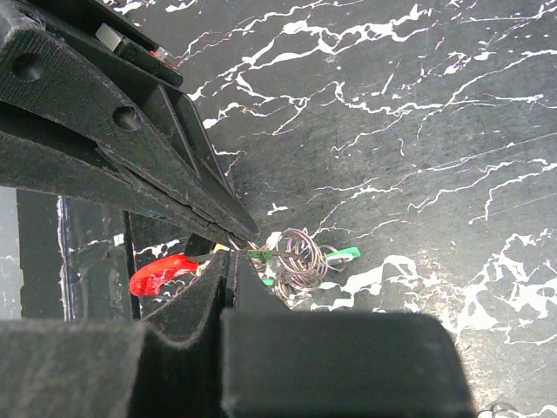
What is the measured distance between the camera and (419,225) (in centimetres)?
26.6

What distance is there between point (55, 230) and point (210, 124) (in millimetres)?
180

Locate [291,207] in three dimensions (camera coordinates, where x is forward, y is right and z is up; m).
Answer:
(0.291, 0.010, 0.001)

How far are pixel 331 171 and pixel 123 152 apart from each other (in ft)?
0.617

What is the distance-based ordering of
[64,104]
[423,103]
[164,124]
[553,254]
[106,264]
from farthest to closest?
[106,264] → [423,103] → [553,254] → [164,124] → [64,104]

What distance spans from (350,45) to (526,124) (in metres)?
0.139

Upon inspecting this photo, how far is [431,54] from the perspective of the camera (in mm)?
291

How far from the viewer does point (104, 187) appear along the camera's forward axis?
0.435 feet

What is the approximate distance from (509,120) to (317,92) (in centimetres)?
13.6

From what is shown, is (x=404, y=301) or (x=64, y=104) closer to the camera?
(x=64, y=104)

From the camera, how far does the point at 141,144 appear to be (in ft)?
0.422

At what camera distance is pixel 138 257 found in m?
0.314

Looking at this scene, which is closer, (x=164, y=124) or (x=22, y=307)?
(x=164, y=124)

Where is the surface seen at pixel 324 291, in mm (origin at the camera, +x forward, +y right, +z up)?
(272, 32, -59)

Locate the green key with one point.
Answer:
(340,254)

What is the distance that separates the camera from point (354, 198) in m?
0.281

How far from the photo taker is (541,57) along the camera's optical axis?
0.271 m

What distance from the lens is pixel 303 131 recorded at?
303 millimetres
